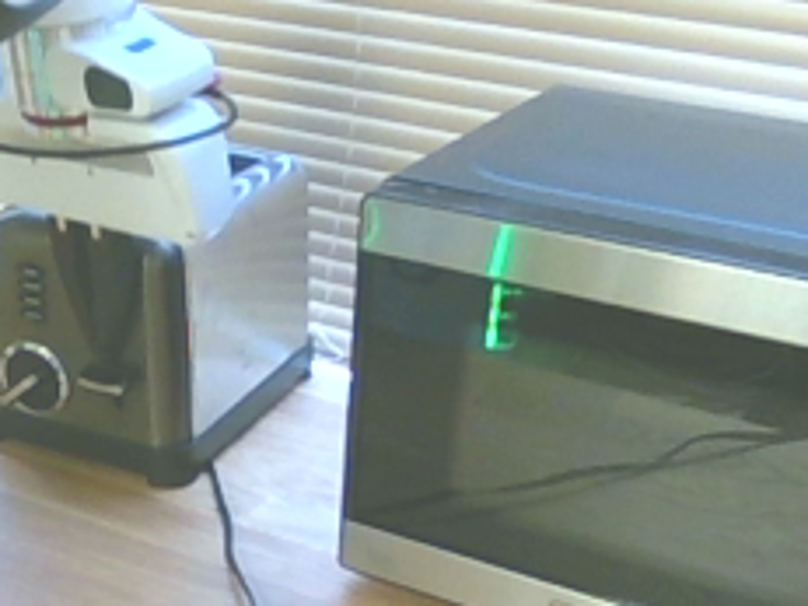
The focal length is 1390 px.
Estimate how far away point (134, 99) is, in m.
0.741
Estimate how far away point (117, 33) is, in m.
0.758
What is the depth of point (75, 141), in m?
0.809
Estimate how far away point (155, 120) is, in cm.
75.1
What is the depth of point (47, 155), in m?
0.825
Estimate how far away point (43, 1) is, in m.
0.683
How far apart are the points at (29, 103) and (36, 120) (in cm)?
2.3
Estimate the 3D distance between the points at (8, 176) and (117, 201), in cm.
8.8
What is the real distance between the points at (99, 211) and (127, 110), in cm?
8.6
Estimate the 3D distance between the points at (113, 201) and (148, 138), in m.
0.058
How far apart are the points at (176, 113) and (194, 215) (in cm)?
5.5
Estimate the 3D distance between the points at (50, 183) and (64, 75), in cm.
9.2
